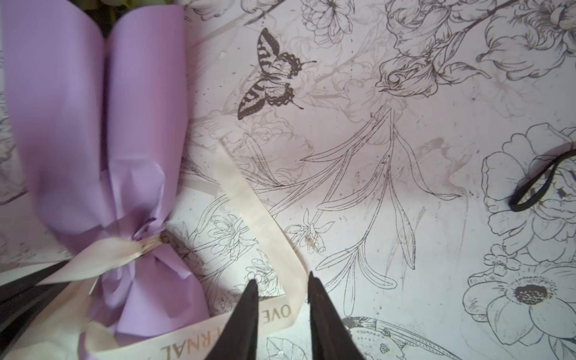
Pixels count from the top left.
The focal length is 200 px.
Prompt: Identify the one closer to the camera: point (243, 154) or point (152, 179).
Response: point (152, 179)

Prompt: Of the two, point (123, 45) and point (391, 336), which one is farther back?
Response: point (391, 336)

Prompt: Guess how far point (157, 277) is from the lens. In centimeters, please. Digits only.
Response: 17.1

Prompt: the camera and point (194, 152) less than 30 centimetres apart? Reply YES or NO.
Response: YES

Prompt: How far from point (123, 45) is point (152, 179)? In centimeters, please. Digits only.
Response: 9.6

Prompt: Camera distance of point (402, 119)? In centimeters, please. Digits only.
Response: 18.5

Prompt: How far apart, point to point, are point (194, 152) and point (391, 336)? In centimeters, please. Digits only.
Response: 24.5

